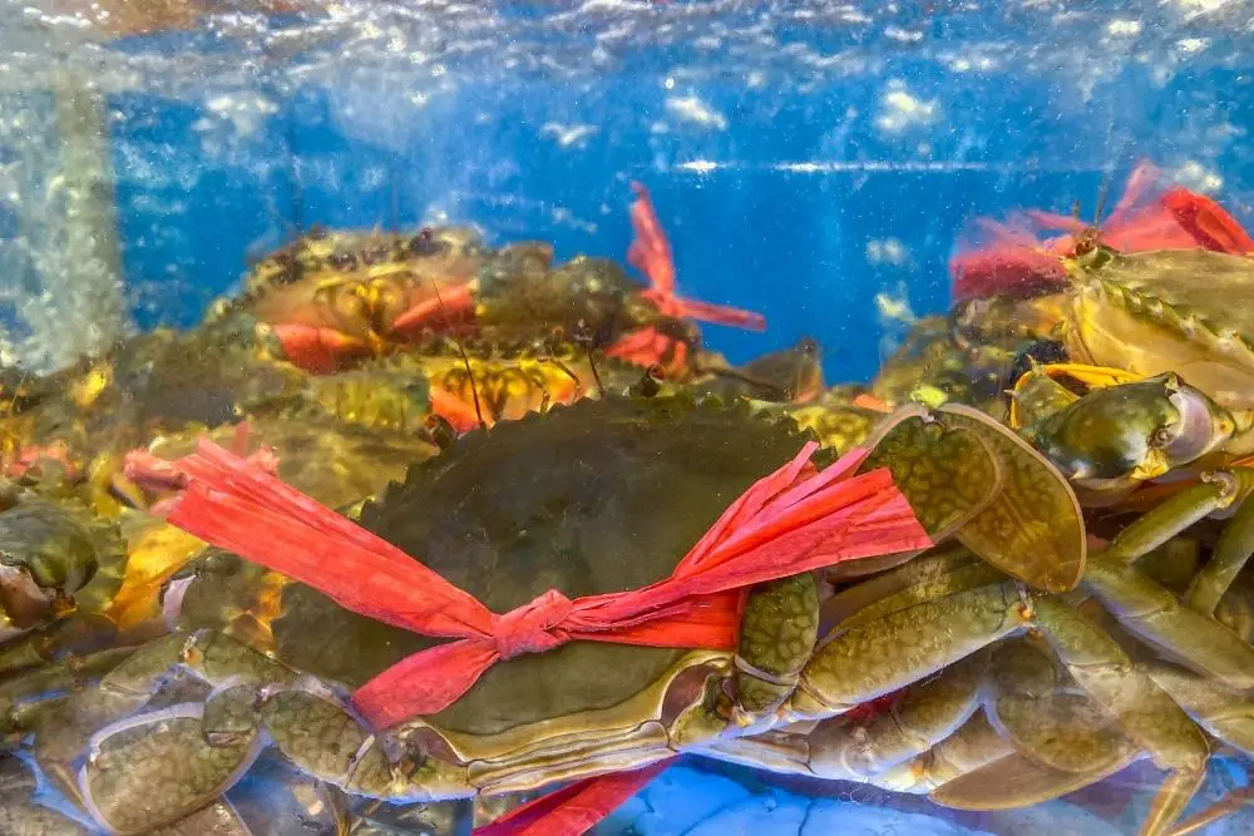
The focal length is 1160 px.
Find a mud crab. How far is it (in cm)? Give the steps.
Pixel: (470, 296)
Endpoints: (222, 303), (760, 318)
Apparent span = sqrt((760 - 222)**2 + (318 - 303)**2) = 538 px
Real span ~ 18.2 cm
Distance from the camera = focal length * real span / apparent span = 1160 * 18.2 / 538 = 39.2 cm
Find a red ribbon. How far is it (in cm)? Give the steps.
Pixel: (548, 621)
Endpoints: (178, 527), (924, 545)
Apparent span = sqrt((924 - 178)**2 + (545 - 527)**2) = 746 px
Real span ~ 14.1 cm
Distance from the camera = focal length * real span / apparent span = 1160 * 14.1 / 746 = 21.9 cm
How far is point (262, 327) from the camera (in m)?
0.387
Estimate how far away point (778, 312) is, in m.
0.381
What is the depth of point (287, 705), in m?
0.227
